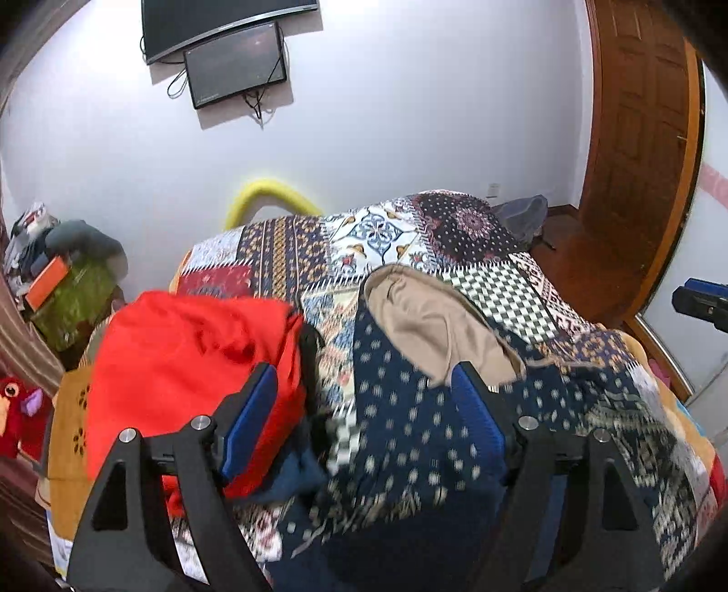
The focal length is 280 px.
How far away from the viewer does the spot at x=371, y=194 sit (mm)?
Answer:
It's 1325 mm away.
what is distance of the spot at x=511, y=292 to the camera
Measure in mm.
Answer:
It's 479 mm away.
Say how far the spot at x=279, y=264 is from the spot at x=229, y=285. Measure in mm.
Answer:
107 mm or so.
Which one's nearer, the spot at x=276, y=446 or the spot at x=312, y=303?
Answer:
The spot at x=276, y=446, I think.
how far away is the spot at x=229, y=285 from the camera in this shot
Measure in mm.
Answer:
I'd say 462 mm.
